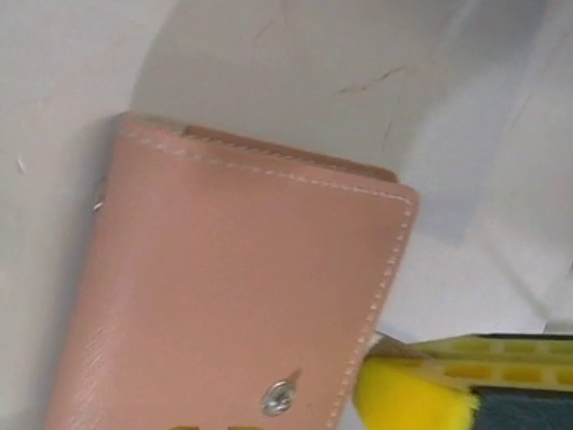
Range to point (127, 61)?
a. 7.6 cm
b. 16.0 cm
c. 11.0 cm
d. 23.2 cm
c.
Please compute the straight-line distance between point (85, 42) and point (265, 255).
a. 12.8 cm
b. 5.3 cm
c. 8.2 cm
b.
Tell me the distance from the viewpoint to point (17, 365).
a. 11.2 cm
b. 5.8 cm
a.
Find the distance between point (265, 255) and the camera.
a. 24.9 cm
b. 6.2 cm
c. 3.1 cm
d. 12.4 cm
d.
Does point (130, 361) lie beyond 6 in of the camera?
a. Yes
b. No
b.
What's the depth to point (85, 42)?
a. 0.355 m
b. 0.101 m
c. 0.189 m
b.
